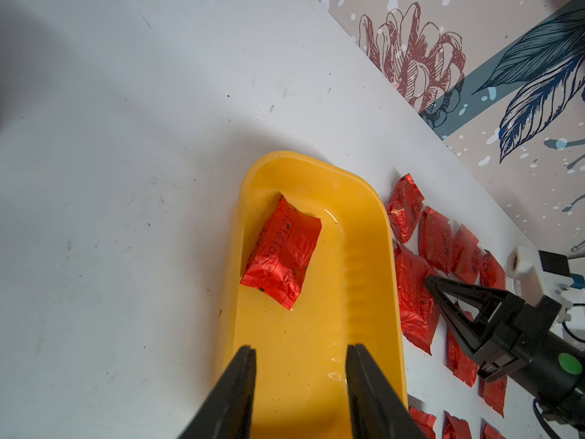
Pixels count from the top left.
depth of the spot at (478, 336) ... 24 cm.
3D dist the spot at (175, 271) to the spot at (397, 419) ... 19 cm.
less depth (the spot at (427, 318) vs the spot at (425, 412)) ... The spot at (425, 412).
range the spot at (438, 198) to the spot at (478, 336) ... 27 cm.
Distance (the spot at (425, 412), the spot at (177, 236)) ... 33 cm.
